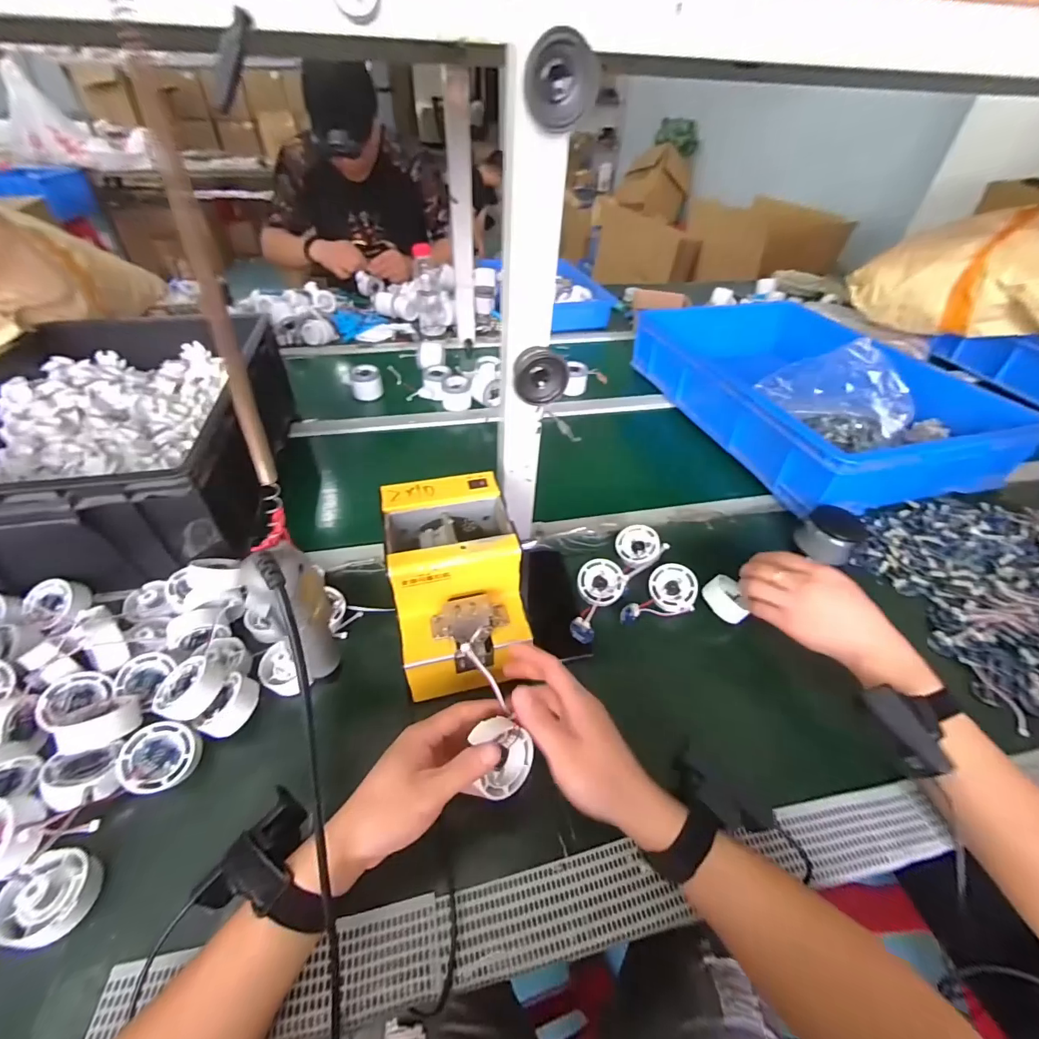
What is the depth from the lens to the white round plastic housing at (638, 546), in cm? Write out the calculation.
Edge pixels: (614, 546), (662, 546)
Actual size across the line of sight ~ 6.4 cm
Size in pixels = 662 - 614 = 48 px
Focal length ~ 450 px
Distance = focal length * actual size / size in pixels = 450 * 6.4 / 48 = 60.0 cm
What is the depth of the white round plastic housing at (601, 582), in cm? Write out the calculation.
Edge pixels: (576, 582), (627, 582)
Actual size across the line of sight ~ 6.2 cm
Size in pixels = 627 - 576 = 51 px
Distance = focal length * actual size / size in pixels = 450 * 6.2 / 51 = 54.7 cm
